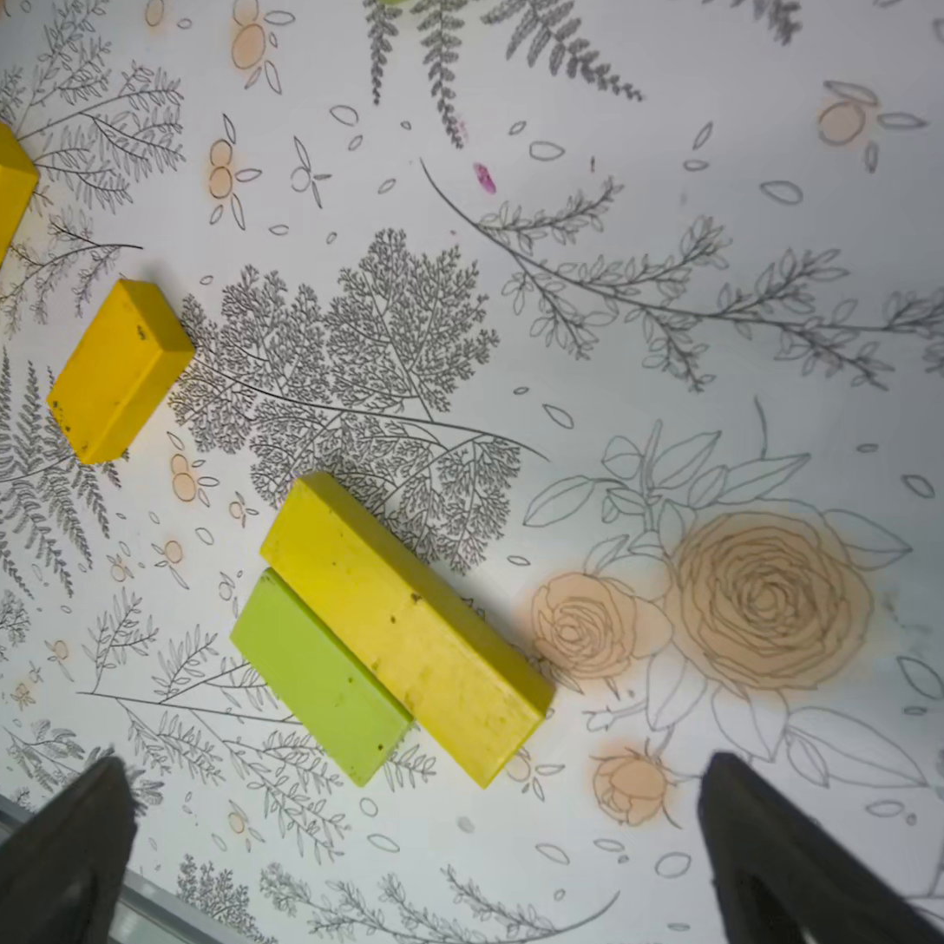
Relative to my fingertips, how far to the side is the short lime green wooden block located at (339, 701)?
Answer:
left 2.0 cm
3.9 cm forward along the gripper axis — would that still leave it short of the short lime green wooden block located at (339, 701)?
Answer:
yes
